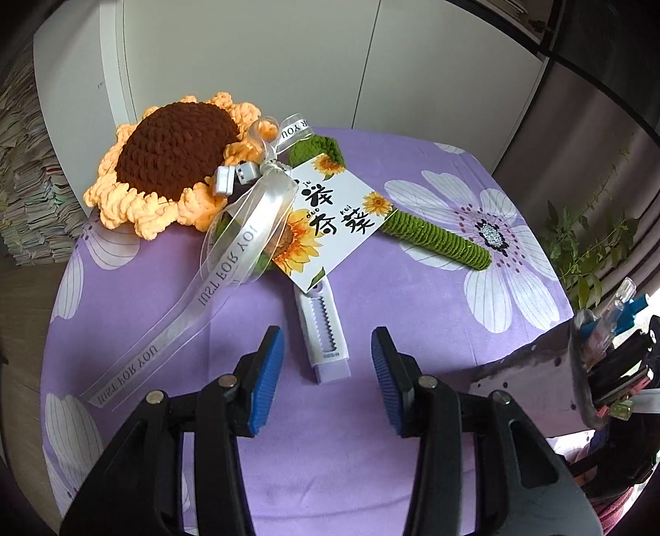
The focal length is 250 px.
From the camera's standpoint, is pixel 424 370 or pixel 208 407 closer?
pixel 208 407

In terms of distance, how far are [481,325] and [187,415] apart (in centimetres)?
21.6

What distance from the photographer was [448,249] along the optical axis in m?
0.210

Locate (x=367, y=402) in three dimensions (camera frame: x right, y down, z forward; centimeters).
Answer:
(2.3, 8.4, 14.4)

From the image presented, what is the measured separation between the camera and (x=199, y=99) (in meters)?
0.394

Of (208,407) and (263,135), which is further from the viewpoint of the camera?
(263,135)

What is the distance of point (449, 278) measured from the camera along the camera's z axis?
8.28 inches

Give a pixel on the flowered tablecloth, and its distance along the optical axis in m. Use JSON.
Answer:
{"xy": [371, 454], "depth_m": 0.124}

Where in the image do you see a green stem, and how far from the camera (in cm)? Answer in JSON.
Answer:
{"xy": [437, 239], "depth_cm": 20.8}

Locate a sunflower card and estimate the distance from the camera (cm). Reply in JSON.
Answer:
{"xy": [330, 219], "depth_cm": 19.0}

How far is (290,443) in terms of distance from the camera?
123 millimetres

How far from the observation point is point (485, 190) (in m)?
0.315

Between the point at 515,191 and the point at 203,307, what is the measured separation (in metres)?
0.925

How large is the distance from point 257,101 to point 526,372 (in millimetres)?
600

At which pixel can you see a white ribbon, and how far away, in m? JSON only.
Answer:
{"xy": [186, 313], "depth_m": 0.155}

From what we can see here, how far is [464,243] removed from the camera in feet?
0.688

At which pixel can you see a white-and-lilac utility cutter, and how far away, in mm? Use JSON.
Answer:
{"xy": [330, 363], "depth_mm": 144}

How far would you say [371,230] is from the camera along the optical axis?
0.193 m

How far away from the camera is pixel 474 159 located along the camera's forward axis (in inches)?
14.69

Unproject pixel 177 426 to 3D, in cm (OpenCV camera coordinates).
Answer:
(-5.3, 5.4, 6.2)

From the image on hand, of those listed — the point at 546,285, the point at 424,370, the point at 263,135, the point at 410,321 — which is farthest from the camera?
the point at 546,285

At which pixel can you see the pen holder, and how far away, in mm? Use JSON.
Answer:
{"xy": [532, 384], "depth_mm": 99}

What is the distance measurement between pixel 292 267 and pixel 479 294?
6.67 inches
